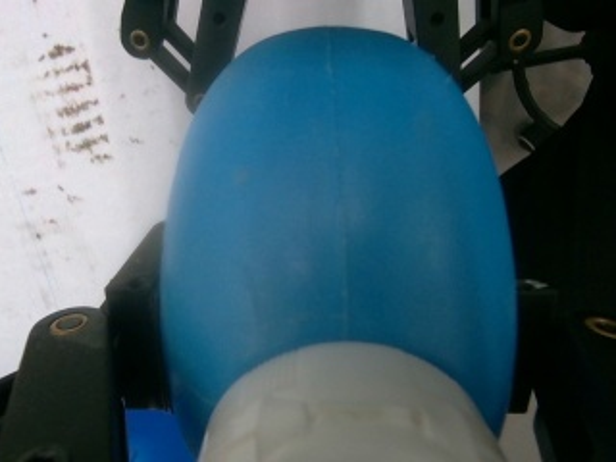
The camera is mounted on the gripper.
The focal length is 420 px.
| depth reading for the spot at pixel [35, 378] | 5.7 centimeters |
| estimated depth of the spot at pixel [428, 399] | 5.3 centimeters |
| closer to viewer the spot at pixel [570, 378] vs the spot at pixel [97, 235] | the spot at pixel [570, 378] |
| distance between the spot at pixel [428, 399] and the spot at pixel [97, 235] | 27.4 centimeters |
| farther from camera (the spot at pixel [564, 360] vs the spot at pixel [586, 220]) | the spot at pixel [586, 220] |
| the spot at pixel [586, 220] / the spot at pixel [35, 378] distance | 44.6 centimeters |
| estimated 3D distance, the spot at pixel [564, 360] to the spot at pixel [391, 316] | 3.0 centimeters |
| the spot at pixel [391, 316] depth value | 6.7 centimeters |
